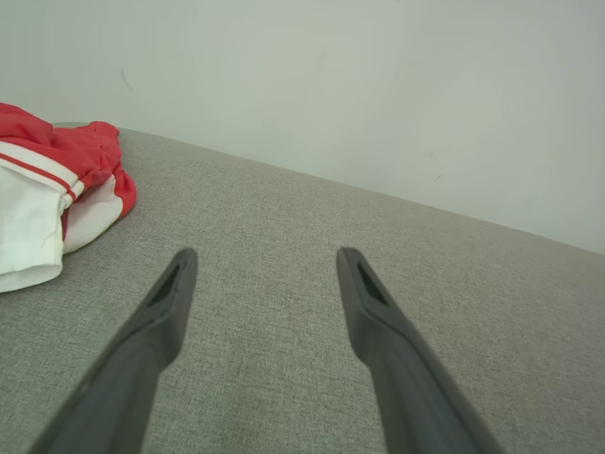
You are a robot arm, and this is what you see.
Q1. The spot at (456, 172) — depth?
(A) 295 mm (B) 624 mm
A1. B

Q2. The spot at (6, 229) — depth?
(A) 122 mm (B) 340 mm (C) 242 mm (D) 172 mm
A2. D

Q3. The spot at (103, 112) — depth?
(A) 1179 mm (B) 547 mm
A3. B

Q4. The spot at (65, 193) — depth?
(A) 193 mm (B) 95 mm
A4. A

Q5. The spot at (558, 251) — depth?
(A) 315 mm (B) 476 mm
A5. B

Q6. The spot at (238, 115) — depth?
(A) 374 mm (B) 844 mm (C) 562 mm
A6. C

